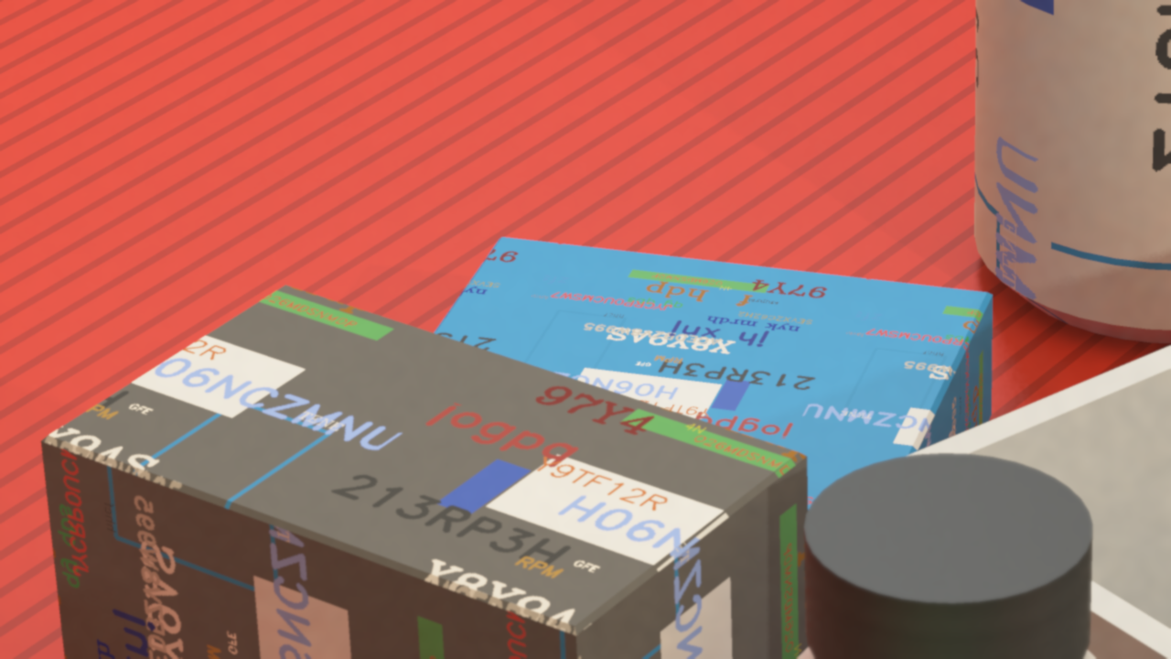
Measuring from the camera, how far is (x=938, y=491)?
47.1cm

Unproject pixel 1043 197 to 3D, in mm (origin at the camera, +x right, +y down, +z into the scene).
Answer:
(80, -23, 780)

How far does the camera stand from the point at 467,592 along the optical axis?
60.6 cm

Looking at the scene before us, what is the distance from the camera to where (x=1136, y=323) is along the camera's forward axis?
781 millimetres

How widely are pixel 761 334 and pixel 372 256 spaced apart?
0.109 m

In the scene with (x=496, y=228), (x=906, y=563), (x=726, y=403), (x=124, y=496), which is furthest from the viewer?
(x=496, y=228)

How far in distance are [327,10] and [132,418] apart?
286mm

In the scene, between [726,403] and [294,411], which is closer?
[294,411]

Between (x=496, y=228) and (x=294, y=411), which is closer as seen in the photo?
(x=294, y=411)

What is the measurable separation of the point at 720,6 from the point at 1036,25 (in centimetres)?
16.2

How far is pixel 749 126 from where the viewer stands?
2.855 ft

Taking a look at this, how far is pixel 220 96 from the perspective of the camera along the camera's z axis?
89.1cm

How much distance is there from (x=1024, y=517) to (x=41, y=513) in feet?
1.038

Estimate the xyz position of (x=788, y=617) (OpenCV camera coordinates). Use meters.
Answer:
(0.029, 0.041, 0.643)

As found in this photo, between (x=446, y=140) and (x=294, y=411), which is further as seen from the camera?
(x=446, y=140)

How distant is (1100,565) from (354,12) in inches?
12.90

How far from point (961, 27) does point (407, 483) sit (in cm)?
30.5

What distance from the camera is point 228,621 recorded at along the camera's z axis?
63.9 cm

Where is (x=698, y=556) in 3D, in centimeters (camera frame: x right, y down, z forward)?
(1.6, 3.1, 61.8)

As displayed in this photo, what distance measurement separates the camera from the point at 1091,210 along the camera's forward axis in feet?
2.540

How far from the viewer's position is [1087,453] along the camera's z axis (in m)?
0.625

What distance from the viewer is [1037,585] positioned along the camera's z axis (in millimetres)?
455

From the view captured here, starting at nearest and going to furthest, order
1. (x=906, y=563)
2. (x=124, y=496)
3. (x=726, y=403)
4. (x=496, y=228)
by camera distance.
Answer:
(x=906, y=563), (x=124, y=496), (x=726, y=403), (x=496, y=228)
